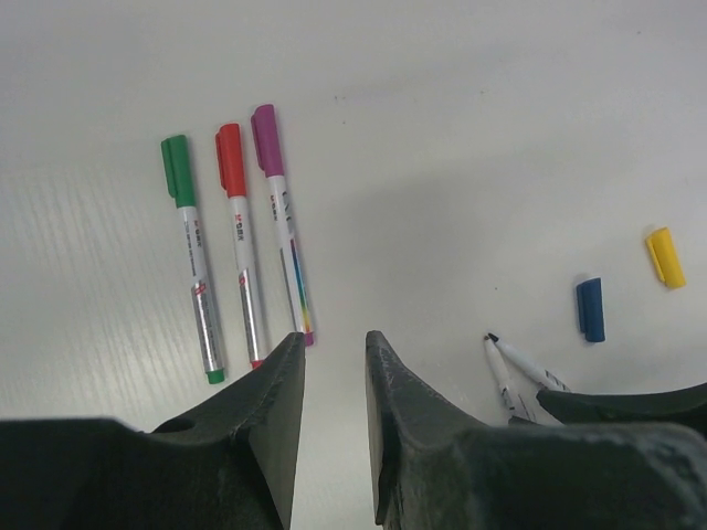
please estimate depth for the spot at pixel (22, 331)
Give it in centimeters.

It's roughly 22.7 cm from the lens.

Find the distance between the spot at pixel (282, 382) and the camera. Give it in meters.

I'd say 0.100 m.

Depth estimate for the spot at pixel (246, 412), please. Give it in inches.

Close to 3.2 in.

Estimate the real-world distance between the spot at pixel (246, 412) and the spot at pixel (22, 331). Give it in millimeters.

Approximately 214 mm.

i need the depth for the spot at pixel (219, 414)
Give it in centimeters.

Around 8.1 cm.

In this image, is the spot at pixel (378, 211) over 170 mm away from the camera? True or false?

true

